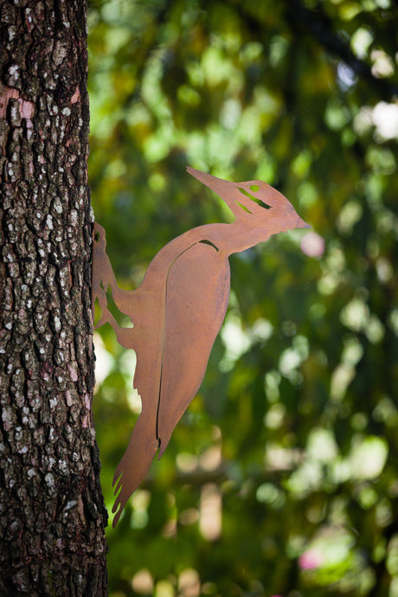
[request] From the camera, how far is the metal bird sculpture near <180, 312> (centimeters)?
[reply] 71.4 cm.
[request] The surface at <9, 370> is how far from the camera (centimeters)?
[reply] 62.9 cm.
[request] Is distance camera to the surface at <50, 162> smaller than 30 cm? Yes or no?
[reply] No.
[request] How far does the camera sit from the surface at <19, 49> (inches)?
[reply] 25.1 in.
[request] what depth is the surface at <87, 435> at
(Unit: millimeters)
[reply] 671 mm.
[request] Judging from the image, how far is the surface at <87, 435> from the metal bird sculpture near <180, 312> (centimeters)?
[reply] 13.5 cm.
